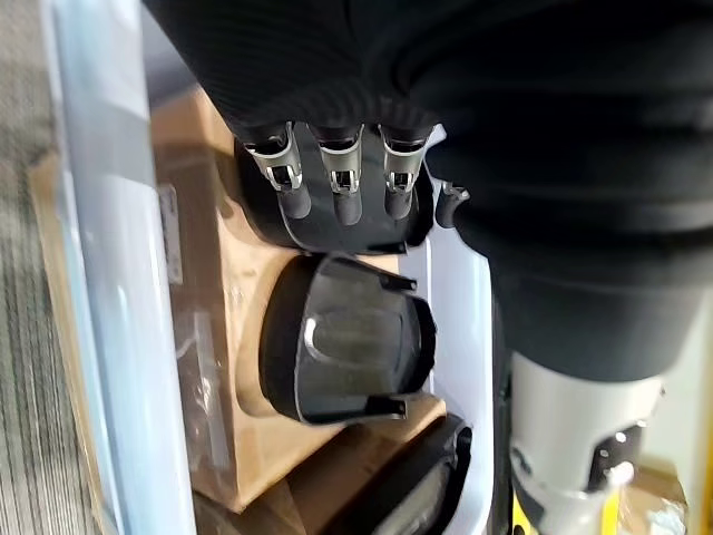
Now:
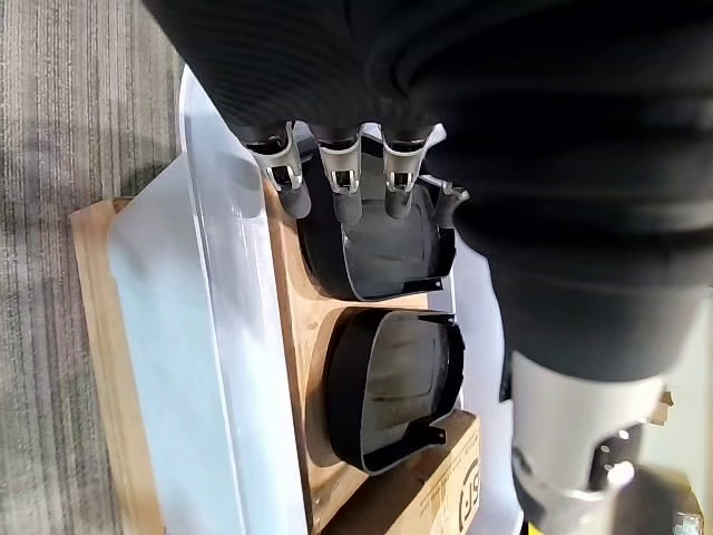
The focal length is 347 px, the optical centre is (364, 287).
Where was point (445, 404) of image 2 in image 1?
[412, 385]
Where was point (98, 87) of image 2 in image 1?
hidden
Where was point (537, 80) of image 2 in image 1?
on the gripper
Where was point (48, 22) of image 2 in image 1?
out of view
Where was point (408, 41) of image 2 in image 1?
on the gripper
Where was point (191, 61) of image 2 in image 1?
on the gripper
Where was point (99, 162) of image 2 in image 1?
hidden
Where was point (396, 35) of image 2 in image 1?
on the gripper
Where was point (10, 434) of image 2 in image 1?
out of view
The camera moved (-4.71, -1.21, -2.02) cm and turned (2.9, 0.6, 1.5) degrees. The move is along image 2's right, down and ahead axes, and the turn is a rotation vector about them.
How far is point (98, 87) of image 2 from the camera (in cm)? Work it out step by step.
Same point in image 1: hidden, so can't triangulate
Depth ~ 53.2 cm
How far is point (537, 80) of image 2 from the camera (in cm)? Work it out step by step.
Same point in image 1: it moves with the camera, so can't triangulate
Depth ~ 4.6 cm
